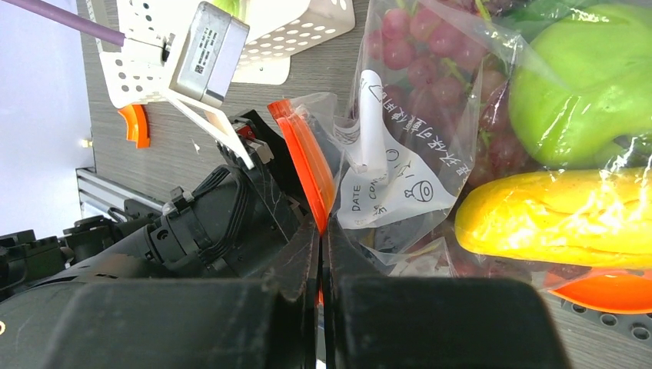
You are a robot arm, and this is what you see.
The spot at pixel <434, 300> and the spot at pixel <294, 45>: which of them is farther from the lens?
the spot at pixel <294, 45>
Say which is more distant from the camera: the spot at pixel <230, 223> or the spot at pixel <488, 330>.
the spot at pixel <230, 223>
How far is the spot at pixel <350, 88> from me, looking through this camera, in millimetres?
300 millimetres
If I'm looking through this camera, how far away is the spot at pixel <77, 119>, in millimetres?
666 millimetres
